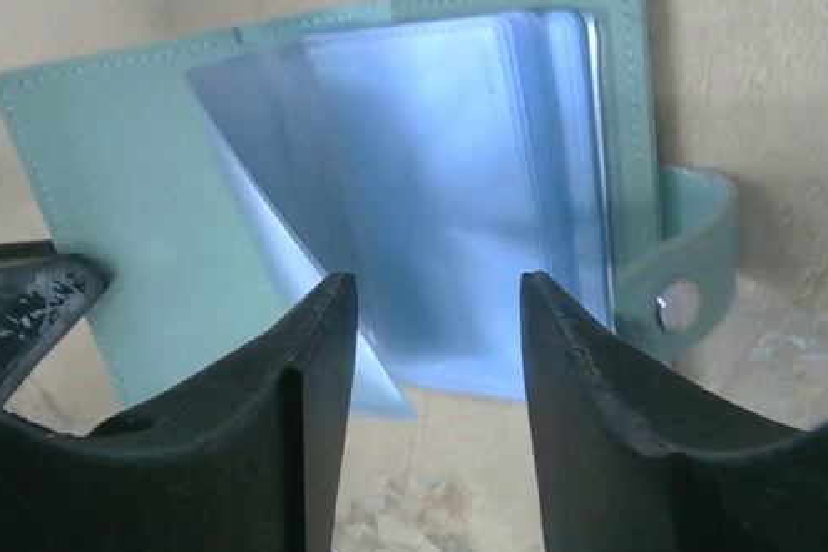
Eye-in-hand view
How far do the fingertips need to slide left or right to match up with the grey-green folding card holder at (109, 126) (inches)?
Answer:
left: 3.0
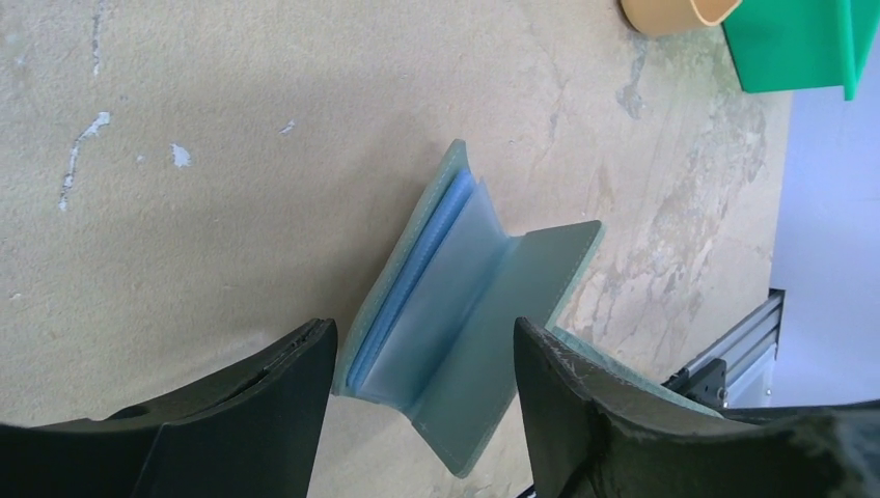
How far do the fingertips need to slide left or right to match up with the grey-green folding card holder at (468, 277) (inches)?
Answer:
right: 0.7
